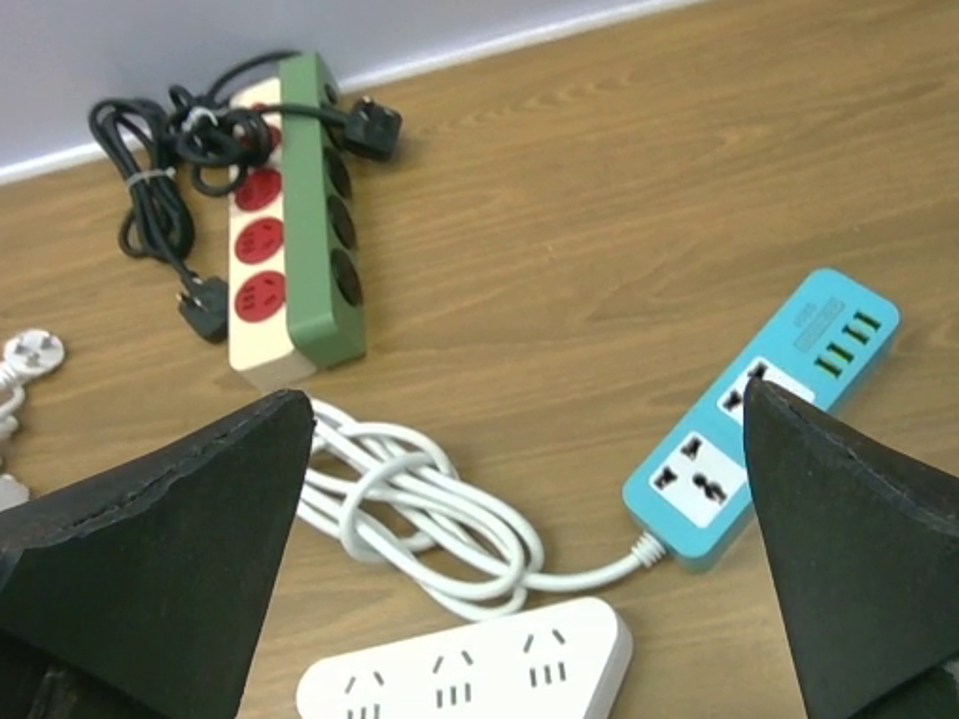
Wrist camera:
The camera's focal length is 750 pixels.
**Question:** From the camera's view, does putting your hand on the right side of the adapter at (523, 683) and pushing move the adapter toward the blue power strip?
**Answer:** No.

**Question:** If you packed items into a bag while scanning the picture left to right, would the blue power strip go in after the adapter?
**Answer:** Yes.

**Question:** If the photo is cropped starting at the upper edge, would the adapter be removed before the blue power strip?
**Answer:** No.

